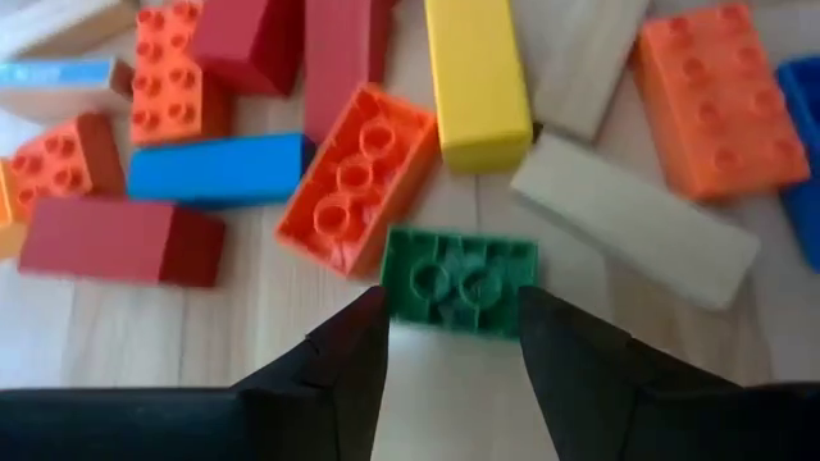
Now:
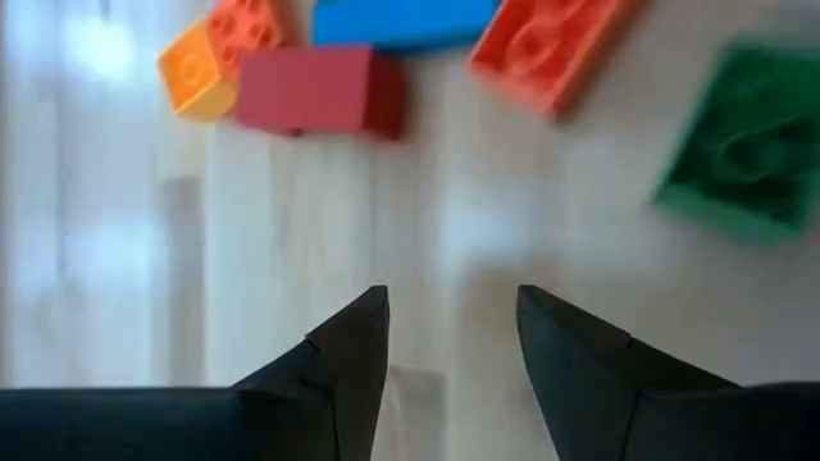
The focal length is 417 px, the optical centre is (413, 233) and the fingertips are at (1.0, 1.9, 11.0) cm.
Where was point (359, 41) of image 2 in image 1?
[165, 196]
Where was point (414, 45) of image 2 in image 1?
[224, 202]
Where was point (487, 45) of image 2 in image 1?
[291, 216]
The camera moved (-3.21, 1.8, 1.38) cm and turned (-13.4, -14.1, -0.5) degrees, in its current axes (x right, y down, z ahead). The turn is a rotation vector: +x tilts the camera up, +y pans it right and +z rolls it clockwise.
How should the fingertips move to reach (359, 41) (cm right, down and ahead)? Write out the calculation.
In image 1: (165, 196)
Lens distortion: small
Corrected for the turn = (165, 196) rotated by (13.4, 14.1, 0.5) degrees = (281, 101)
Parallax in x = 281 - 359 = -78 px
Pixels from centre = 281 - 413 = -132 px
Depth = (focal length * move right - pixels from centre * move ahead) / parallax = (417 * (-3.21) - (-132) * 1.38) / (-78) = (-1338.57 - (-182.16)) / (-78) = -1156.41 / (-78) = 14.8 cm
Right of the camera = (x - centre x) * depth / focal length = (359 - 413) * 14.8 / 417 = -1.9 cm
Down from the camera = (y - centre y) * depth / focal length = (41 - 233) * 14.8 / 417 = -6.8 cm
From the fingertips = (right, down, depth) - fingertips = (-1.9, -6.8, 14.8) - (1.0, 1.9, 11.0) = (-2.9, -8.7, 3.8) cm
Between the fingers? no
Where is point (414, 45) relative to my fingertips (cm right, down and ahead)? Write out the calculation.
In image 1: (224, 202)
Lens distortion: small
Corrected for the turn = (224, 202) rotated by (13.4, 14.1, 0.5) degrees = (333, 105)
Parallax in x = 333 - 414 = -81 px
Pixels from centre = 333 - 413 = -80 px
Depth = (focal length * move right - pixels from centre * move ahead) / parallax = (417 * (-3.21) - (-80) * 1.38) / (-81) = (-1338.57 - (-110.4)) / (-81) = -1228.17 / (-81) = 15.2 cm
Right of the camera = (x - centre x) * depth / focal length = (414 - 413) * 15.2 / 417 = 0.0 cm
Down from the camera = (y - centre y) * depth / focal length = (45 - 233) * 15.2 / 417 = -6.9 cm
From the fingertips = (right, down, depth) - fingertips = (0.0, -6.9, 15.2) - (1.0, 1.9, 11.0) = (-1.0, -8.8, 4.2) cm
Between the fingers? no
